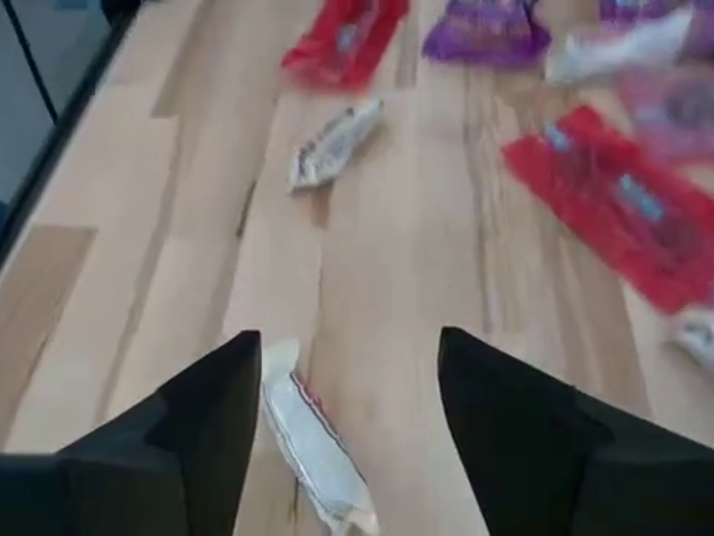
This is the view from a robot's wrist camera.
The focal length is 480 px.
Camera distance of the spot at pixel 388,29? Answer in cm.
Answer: About 33.2 centimetres.
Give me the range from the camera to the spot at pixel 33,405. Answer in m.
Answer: About 0.208 metres.
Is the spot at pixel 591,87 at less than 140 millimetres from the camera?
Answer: No.
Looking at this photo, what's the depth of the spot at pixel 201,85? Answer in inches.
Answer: About 12.7 inches.
